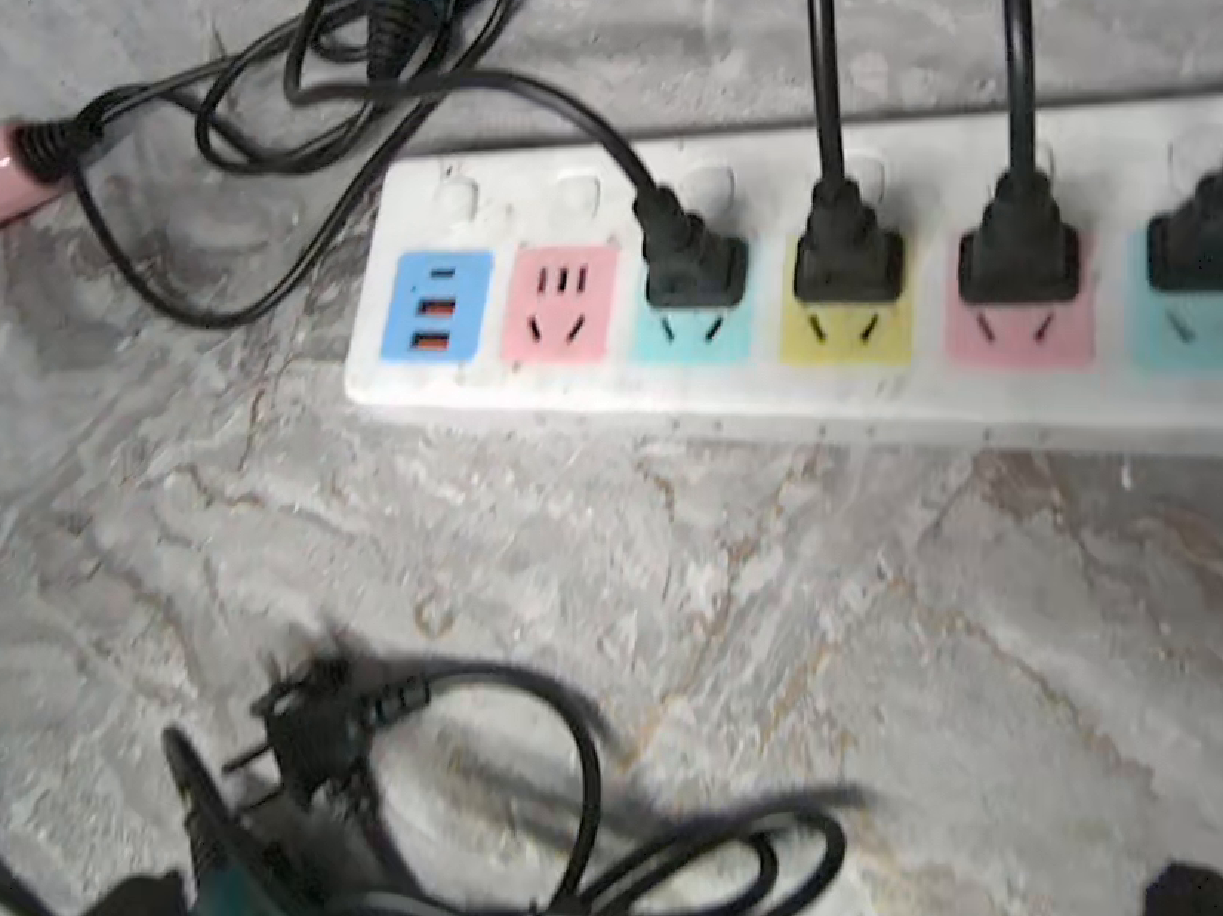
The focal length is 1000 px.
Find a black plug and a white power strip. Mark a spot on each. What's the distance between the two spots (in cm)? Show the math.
Black plug: at (1022, 247), depth ≈ 22.9 cm
White power strip: at (508, 333), depth ≈ 29.1 cm
Offset in the image plane ≈ 13.0 cm
Depth offset = 29.1 - 22.9 = 6.2 cm
Distance = √(offset in the image plane² + depth offset²) = √(13.0² + 6.2²) = 14.4 cm
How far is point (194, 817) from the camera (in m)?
0.287
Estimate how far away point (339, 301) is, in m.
0.356
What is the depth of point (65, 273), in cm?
40.9
